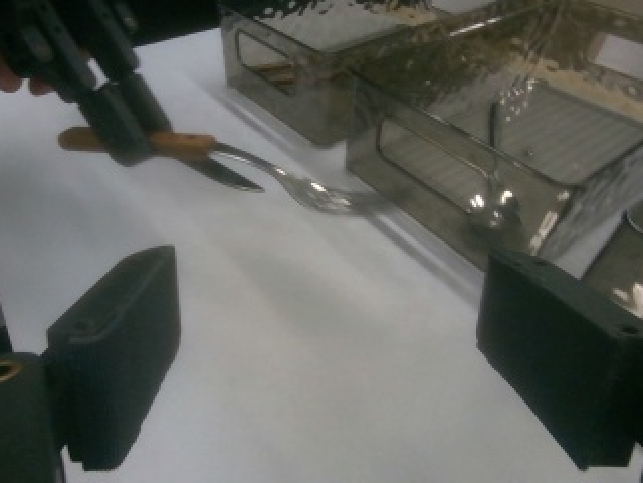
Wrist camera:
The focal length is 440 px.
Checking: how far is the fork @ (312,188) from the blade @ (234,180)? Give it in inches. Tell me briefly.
Roughly 2.3 inches in a straight line.
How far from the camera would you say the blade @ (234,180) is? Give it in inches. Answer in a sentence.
It's roughly 12.5 inches from the lens.
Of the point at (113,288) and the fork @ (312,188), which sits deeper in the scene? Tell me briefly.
The fork @ (312,188), I'd say.
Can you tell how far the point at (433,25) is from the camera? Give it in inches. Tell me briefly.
About 13.6 inches.
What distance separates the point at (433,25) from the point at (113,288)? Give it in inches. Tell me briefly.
Somewhere around 13.6 inches.
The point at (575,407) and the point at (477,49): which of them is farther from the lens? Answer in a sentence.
That's the point at (477,49).
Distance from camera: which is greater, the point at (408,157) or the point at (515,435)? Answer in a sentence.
The point at (408,157) is the farther one.
